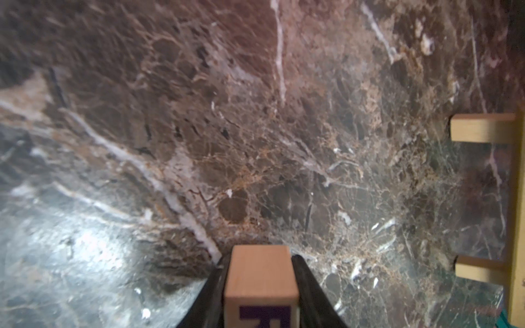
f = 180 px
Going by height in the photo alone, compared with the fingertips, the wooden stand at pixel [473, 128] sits higher.
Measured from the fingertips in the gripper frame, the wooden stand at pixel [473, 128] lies 183 millimetres to the right, 40 millimetres up and 88 millimetres forward.
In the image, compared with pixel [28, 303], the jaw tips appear higher.
